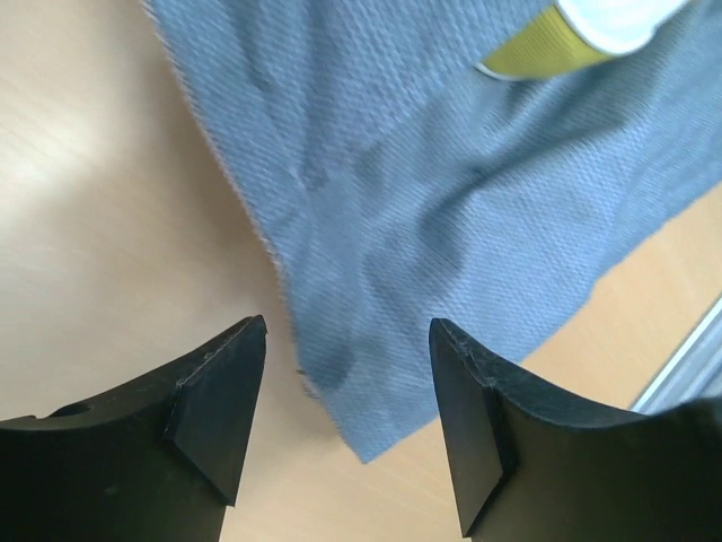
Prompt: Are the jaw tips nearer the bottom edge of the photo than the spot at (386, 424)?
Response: no

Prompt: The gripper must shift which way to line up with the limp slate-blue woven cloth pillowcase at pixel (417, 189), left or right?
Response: right

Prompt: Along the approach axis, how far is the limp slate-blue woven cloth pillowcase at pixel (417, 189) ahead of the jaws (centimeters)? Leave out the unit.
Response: 7.1

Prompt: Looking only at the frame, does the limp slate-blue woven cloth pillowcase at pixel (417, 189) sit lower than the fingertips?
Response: no

